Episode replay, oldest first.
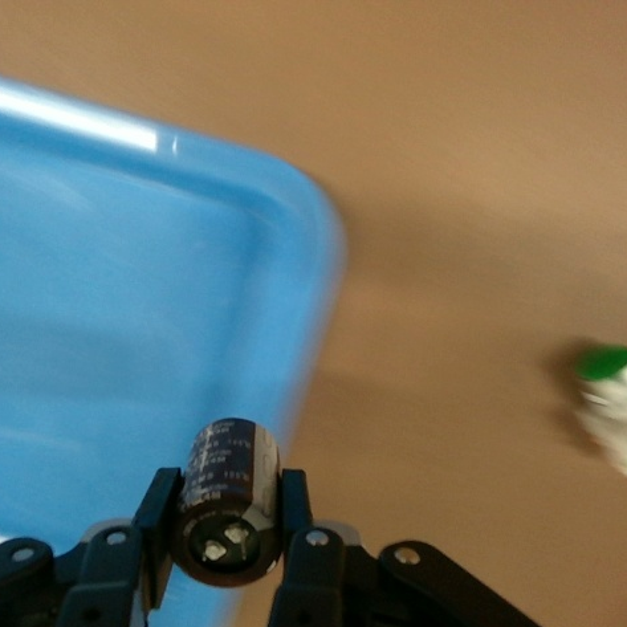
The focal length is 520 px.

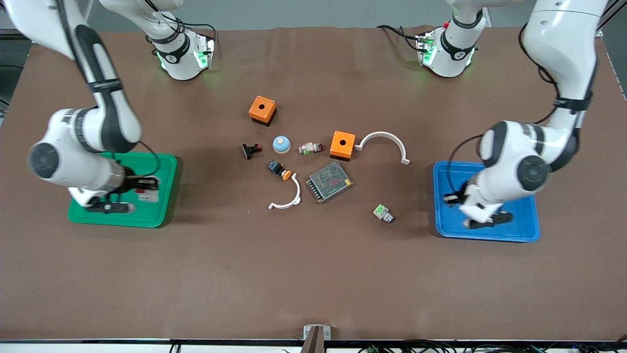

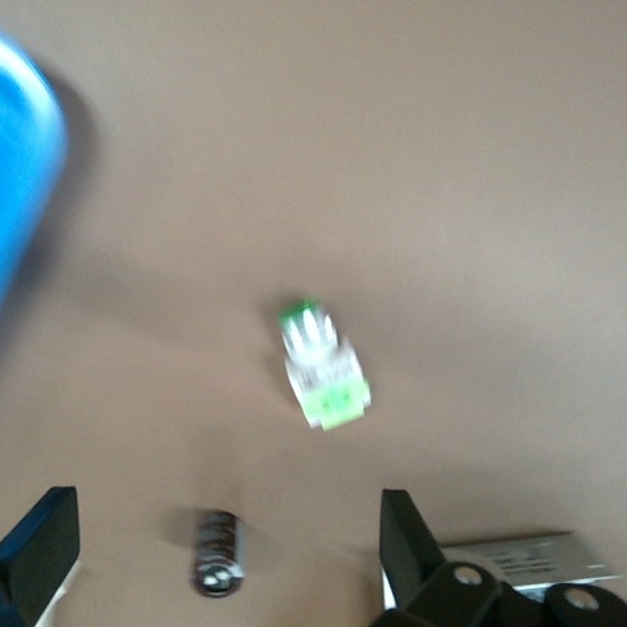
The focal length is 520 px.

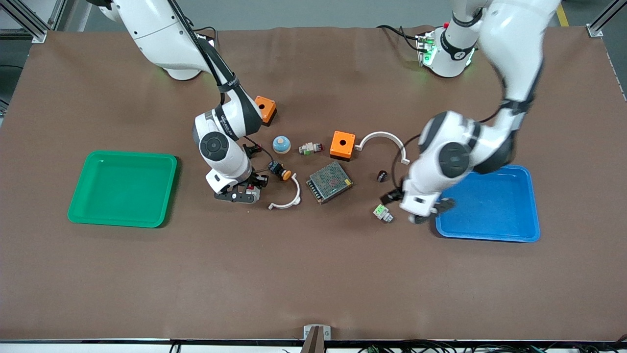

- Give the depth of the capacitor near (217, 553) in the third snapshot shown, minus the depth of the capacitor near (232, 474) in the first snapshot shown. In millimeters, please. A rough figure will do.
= 140
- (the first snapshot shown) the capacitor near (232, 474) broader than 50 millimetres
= no
